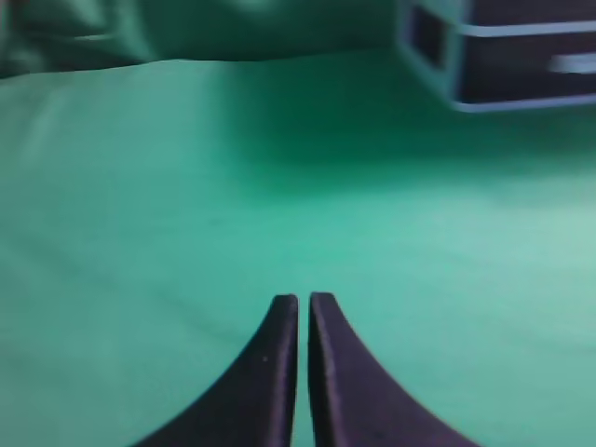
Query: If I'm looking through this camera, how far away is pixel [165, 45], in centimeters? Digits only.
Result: 69.0
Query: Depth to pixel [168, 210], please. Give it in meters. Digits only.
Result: 0.423
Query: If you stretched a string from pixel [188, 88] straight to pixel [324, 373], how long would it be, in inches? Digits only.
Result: 23.7
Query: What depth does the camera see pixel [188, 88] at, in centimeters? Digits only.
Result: 63.0
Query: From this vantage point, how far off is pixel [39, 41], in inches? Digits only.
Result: 25.8
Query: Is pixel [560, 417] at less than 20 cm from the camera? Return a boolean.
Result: false
